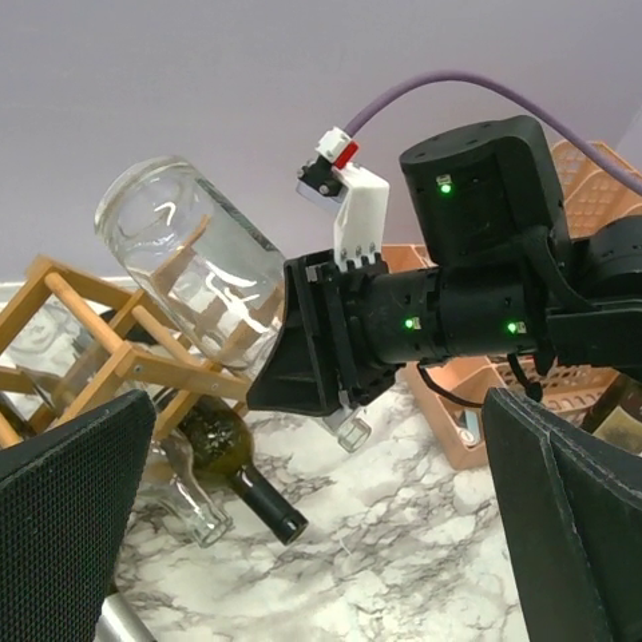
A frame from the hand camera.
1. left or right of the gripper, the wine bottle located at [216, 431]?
From what I can see, left.
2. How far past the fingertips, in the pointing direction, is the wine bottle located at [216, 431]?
About 18.5 centimeters, forward only.
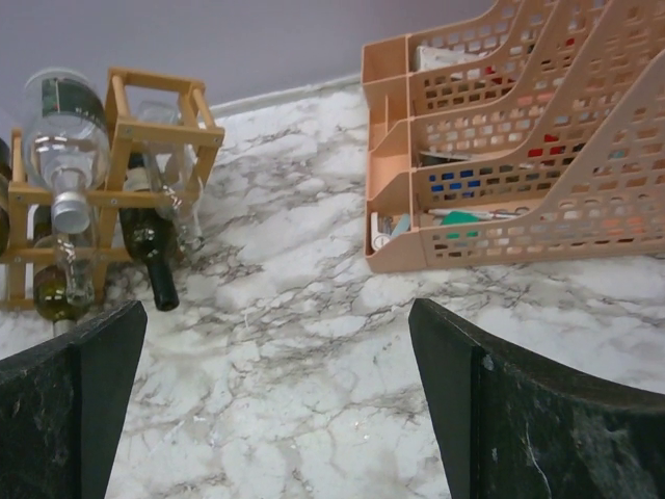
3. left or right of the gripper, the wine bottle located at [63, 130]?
From what I can see, left.
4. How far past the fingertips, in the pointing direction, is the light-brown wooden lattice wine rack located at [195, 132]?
About 37.2 centimeters, forward only.
